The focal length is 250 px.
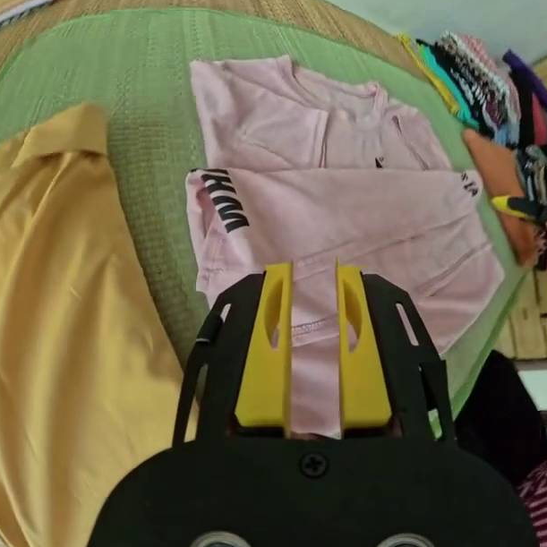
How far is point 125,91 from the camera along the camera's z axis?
22.2 centimetres

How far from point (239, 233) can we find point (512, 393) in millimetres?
483

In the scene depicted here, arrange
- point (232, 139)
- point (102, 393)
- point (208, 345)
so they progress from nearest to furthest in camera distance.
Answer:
point (208, 345) → point (102, 393) → point (232, 139)

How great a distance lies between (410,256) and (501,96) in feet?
2.516

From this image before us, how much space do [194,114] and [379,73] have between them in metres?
0.477

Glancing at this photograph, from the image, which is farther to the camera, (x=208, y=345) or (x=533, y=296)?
(x=533, y=296)

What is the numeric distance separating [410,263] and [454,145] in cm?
49.8

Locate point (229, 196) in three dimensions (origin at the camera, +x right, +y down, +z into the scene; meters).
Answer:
(-0.040, -0.067, 0.217)

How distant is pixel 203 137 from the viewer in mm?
246

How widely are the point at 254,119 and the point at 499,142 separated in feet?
3.647

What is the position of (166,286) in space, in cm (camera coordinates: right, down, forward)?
(-8.9, 1.1, 20.3)

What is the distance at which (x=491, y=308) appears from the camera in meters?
0.363

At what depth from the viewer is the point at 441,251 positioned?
0.335 meters

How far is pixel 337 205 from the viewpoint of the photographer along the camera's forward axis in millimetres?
275

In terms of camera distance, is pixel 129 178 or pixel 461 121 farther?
pixel 461 121

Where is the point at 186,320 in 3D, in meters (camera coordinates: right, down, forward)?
(-0.072, 0.038, 0.202)

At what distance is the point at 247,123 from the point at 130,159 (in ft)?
0.441

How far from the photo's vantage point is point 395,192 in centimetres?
32.5

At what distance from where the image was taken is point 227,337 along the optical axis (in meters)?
0.086

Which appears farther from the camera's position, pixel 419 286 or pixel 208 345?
pixel 419 286

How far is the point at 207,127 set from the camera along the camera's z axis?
0.239 m

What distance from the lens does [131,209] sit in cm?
20.5

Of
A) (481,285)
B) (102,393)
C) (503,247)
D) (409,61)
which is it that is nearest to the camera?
(102,393)
